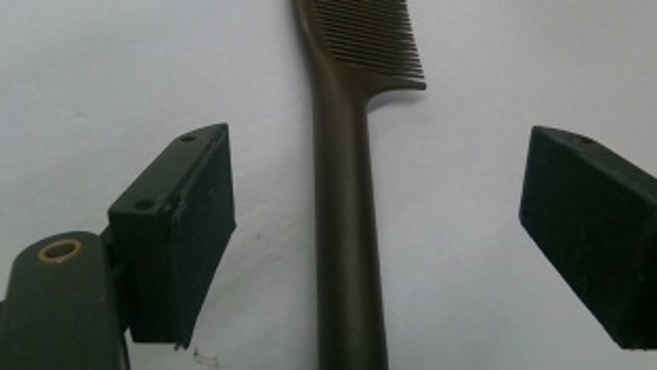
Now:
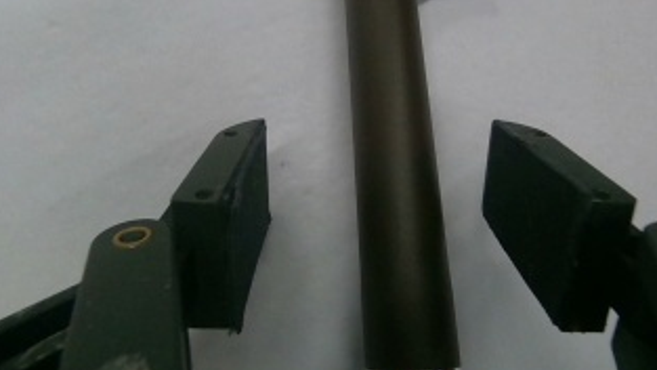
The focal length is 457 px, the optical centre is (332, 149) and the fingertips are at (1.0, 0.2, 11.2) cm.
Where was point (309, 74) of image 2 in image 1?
[282, 164]
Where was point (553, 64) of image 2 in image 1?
[469, 163]
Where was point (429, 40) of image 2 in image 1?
[374, 141]
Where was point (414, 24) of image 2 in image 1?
[364, 128]
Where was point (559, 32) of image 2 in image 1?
[474, 139]
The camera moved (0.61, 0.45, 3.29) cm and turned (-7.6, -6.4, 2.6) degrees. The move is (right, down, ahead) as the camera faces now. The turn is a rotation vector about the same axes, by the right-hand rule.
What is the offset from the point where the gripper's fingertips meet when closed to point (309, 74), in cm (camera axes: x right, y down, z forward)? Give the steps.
Same point in image 1: (282, 164)
Lens distortion: small
Without the rotation = (282, 164) rotated by (7.6, 6.4, -2.6) degrees = (333, 104)
Disparity in y = 104 - 74 = 30 px
Pixels from centre = 104 - 149 = -45 px
Depth = (focal length * move down - pixels from centre * move ahead) / disparity = (457 * 0.45 - (-45) * 3.29) / 30 = (205.65 - (-148.05)) / 30 = 353.7 / 30 = 11.8 cm
Right of the camera = (x - centre x) * depth / focal length = (309 - 332) * 11.8 / 457 = -0.6 cm
Down from the camera = (y - centre y) * depth / focal length = (74 - 149) * 11.8 / 457 = -1.9 cm
From the fingertips = (right, down, depth) - fingertips = (-0.6, -1.9, 11.8) - (1.0, 0.2, 11.2) = (-1.6, -2.1, 0.6) cm
Between the fingers? no
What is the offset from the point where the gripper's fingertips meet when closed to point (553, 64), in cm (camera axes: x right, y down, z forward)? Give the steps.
Same point in image 1: (469, 163)
Lens distortion: small
Without the rotation = (469, 163) rotated by (7.6, 6.4, -2.6) degrees = (527, 94)
Disparity in y = 94 - 64 = 30 px
Pixels from centre = 94 - 149 = -55 px
Depth = (focal length * move down - pixels from centre * move ahead) / disparity = (457 * 0.45 - (-55) * 3.29) / 30 = (205.65 - (-180.95)) / 30 = 386.6 / 30 = 12.9 cm
Right of the camera = (x - centre x) * depth / focal length = (553 - 332) * 12.9 / 457 = 6.2 cm
Down from the camera = (y - centre y) * depth / focal length = (64 - 149) * 12.9 / 457 = -2.4 cm
From the fingertips = (right, down, depth) - fingertips = (6.2, -2.4, 12.9) - (1.0, 0.2, 11.2) = (5.2, -2.6, 1.7) cm
Between the fingers? no
